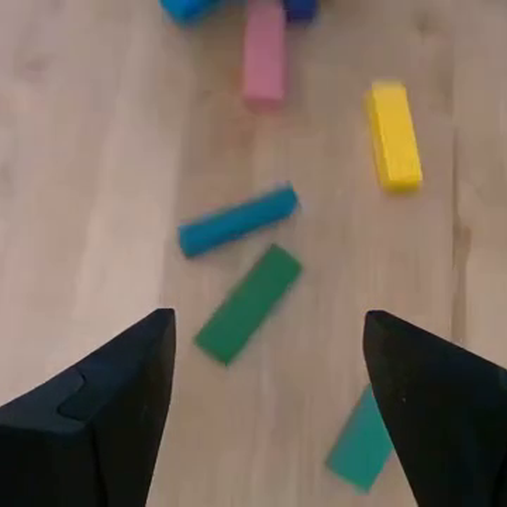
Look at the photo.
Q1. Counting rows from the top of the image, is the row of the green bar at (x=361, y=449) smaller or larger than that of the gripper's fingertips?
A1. larger

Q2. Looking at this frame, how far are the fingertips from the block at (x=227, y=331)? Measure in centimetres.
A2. 14.9

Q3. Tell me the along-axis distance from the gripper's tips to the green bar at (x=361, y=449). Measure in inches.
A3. 4.1

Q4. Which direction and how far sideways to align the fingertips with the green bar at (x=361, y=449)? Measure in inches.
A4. right by 2.5

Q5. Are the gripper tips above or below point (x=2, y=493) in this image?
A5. above

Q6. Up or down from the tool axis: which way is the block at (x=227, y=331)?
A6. down

